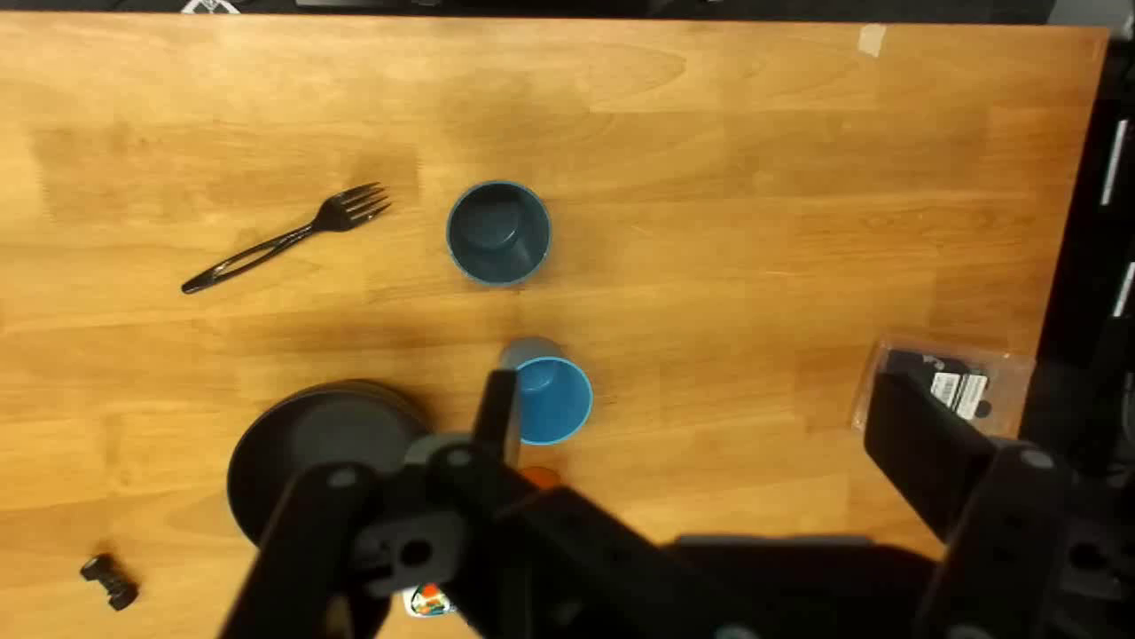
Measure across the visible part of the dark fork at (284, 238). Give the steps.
Real size ~ 17.5 cm
Endpoints: (181, 286), (384, 193)
Apparent size = sqrt((384 - 181)**2 + (286 - 193)**2) = 223 px
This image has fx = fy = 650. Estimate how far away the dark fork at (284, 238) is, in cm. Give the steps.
Distance = focal length * real size / apparent size = 650 * 17.5 / 223 = 51.0 cm
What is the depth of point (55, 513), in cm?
55.1
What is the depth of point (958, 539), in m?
0.088
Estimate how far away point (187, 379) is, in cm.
53.9
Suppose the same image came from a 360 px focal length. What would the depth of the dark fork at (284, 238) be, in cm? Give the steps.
Distance = focal length * real size / apparent size = 360 * 17.5 / 223 = 28.3 cm
